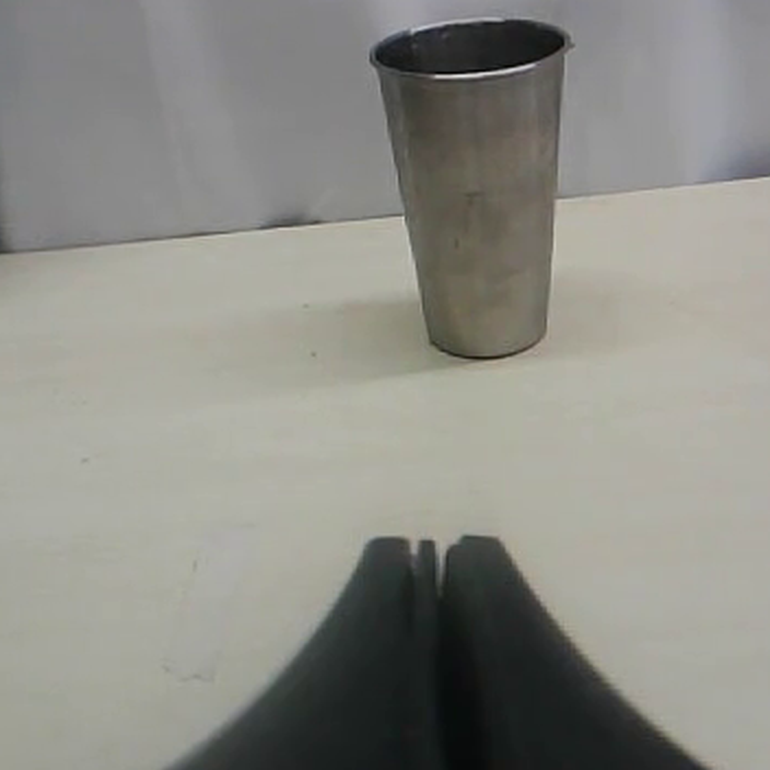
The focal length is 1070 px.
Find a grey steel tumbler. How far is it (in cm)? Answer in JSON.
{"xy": [469, 88], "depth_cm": 44.0}
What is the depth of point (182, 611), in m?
0.386
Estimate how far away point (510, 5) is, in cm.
61.7
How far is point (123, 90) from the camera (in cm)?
62.7
